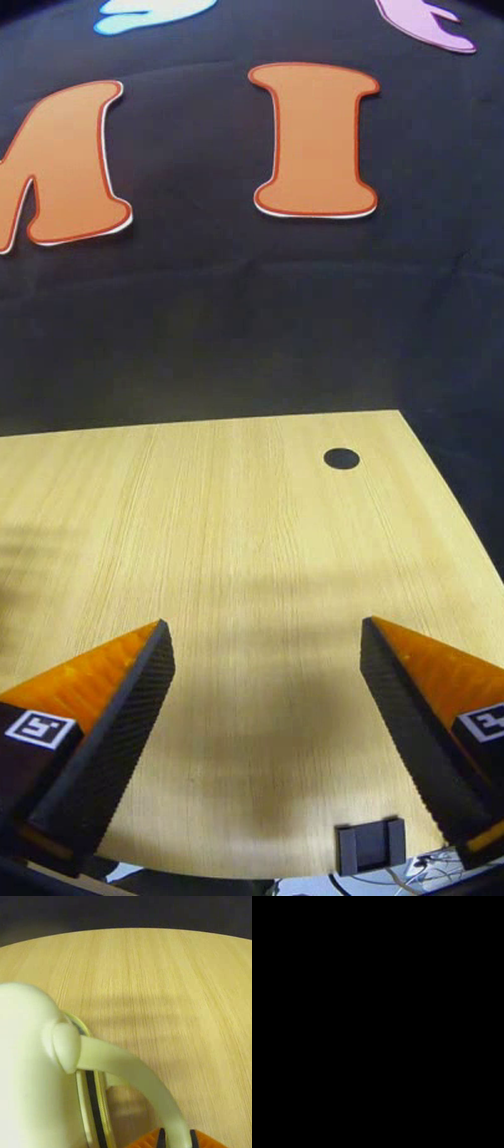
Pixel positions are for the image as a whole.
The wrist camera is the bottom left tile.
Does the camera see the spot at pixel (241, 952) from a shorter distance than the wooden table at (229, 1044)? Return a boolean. False
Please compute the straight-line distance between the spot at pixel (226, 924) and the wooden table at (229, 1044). 16.0 in.
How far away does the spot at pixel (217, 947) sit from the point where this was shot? 18.3 in.
